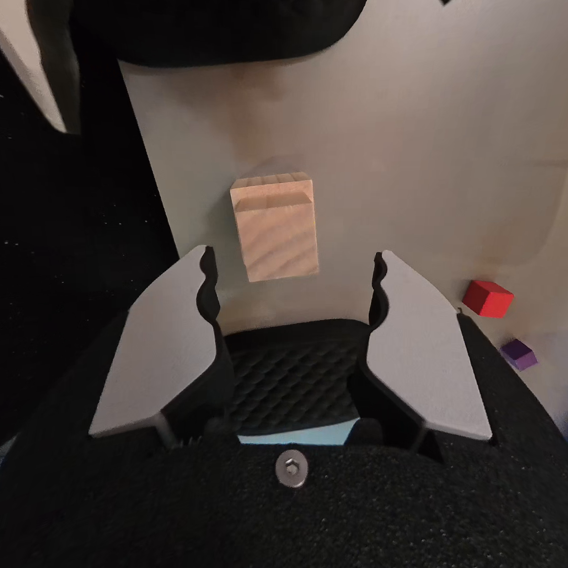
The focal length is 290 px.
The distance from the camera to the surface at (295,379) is 28.3 centimeters.
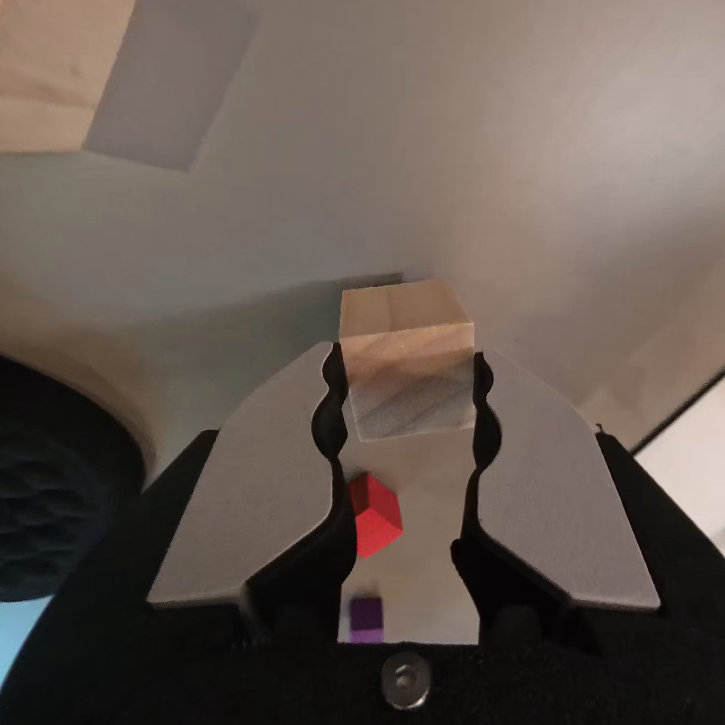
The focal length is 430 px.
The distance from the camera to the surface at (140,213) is 16.2 centimeters.
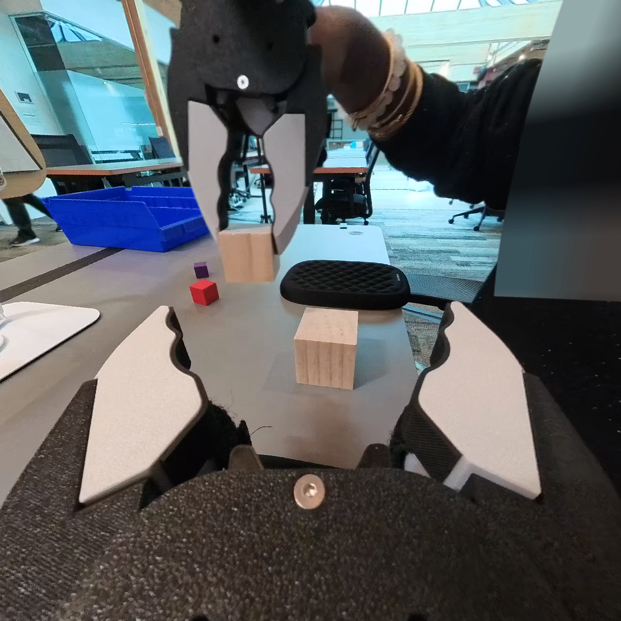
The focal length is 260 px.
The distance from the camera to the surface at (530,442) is 6.1 centimeters.
